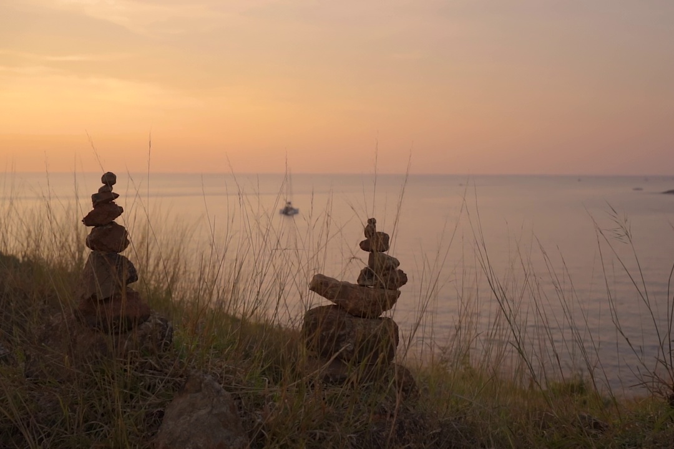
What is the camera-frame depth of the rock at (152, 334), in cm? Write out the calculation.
Edges: (126, 335), (173, 335)
True size parallel to the image plane ~ 26.9 cm
Apparent size = 173 - 126 = 47 px
Focal length ~ 600 px
Distance from the camera = focal length * true size / apparent size = 600 * 26.9 / 47 = 343.4 cm
